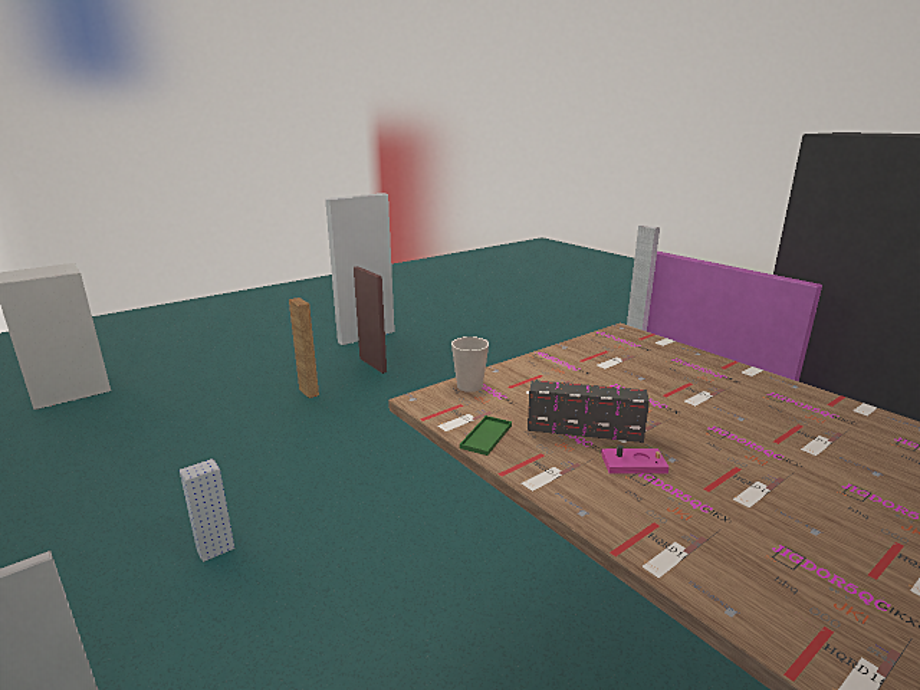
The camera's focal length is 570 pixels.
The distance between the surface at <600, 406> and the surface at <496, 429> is 20.7 cm.
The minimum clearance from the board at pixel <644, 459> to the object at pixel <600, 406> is 4.1 cm.
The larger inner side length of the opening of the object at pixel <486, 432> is 11.7 cm.
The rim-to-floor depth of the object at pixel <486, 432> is 0.8 cm.
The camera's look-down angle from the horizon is 22°.
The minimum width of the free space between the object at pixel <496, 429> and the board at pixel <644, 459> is 18.7 cm.
